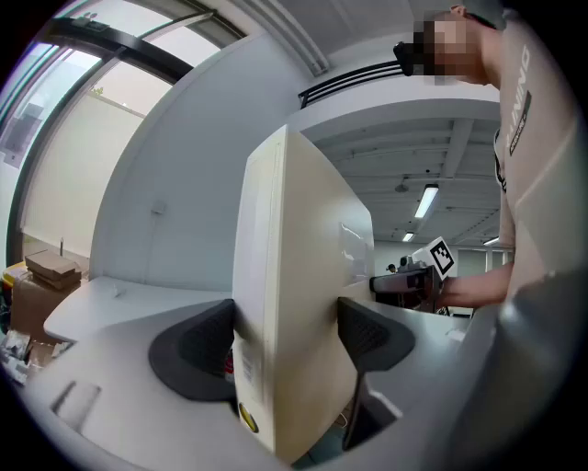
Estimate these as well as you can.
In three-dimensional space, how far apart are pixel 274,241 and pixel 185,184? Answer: 1101mm
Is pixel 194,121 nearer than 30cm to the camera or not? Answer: no
